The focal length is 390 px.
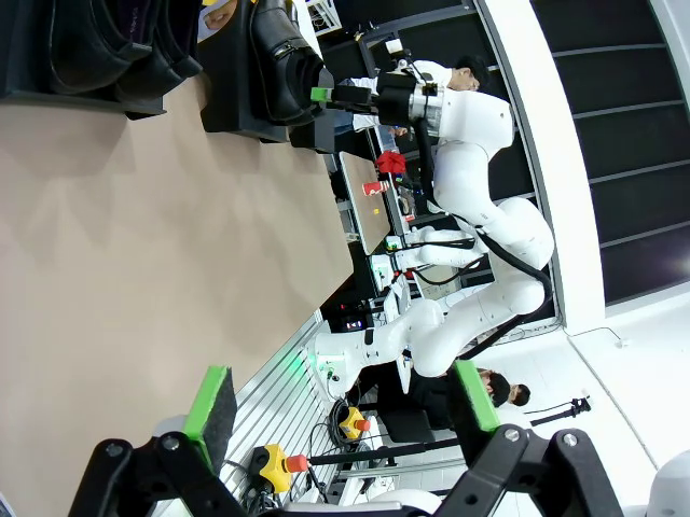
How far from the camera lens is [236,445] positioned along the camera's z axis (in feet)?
2.242

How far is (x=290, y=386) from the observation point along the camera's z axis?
0.965 metres

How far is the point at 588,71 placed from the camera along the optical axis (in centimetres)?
320.1

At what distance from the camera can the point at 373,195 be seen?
2598 mm

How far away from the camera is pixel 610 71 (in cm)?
311.7

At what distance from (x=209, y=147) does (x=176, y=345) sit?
1.079ft

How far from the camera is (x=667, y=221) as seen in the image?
332.4 centimetres

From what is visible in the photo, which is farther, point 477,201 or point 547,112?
point 547,112

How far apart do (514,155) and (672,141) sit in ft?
6.474

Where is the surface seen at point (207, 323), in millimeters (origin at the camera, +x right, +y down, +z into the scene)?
(-181, 78, 491)

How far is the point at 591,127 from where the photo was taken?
3354 millimetres

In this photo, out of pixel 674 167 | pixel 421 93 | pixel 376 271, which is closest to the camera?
pixel 421 93

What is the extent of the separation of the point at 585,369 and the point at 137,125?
12.606ft

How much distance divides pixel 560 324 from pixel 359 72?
11.890 feet

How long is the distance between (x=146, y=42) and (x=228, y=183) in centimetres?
38.7

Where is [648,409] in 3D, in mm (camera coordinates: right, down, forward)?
(2430, 1165, 2290)

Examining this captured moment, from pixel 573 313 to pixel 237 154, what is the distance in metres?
4.176

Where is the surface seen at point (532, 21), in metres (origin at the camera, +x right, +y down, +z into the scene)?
(1.979, -2.571, 3.226)

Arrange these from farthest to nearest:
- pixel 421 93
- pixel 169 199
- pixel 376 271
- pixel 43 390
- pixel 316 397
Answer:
1. pixel 376 271
2. pixel 316 397
3. pixel 421 93
4. pixel 169 199
5. pixel 43 390

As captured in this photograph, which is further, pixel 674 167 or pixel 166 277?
pixel 674 167

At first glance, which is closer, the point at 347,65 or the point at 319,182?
the point at 319,182

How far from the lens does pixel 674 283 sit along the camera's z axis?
3.440 meters

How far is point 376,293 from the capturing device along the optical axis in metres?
2.141
